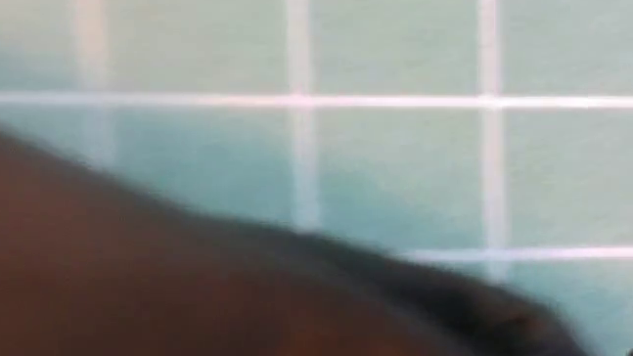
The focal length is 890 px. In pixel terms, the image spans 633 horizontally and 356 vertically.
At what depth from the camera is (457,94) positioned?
0.698 ft

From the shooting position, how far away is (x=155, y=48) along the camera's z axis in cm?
20.8

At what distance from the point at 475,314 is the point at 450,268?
1.3cm

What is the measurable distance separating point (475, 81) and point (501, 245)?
0.041 m

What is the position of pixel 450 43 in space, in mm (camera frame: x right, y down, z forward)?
(32, -32, 212)

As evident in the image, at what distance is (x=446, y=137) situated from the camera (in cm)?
21.3

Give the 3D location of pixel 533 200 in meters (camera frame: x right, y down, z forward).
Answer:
(0.054, 0.005, 0.216)

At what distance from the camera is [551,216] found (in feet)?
0.713

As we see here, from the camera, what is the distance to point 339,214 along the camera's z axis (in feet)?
0.699

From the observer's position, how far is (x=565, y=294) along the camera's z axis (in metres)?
0.220

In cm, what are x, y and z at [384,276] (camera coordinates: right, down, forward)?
(1.6, 2.4, 21.4)

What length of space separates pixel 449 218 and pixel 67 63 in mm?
96

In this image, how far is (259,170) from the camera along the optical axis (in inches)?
8.34

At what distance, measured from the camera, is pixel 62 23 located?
207 mm

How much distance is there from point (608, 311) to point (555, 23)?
74 millimetres

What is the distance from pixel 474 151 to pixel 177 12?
77 millimetres

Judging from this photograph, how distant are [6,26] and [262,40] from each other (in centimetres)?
5.7

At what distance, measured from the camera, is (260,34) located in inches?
8.26
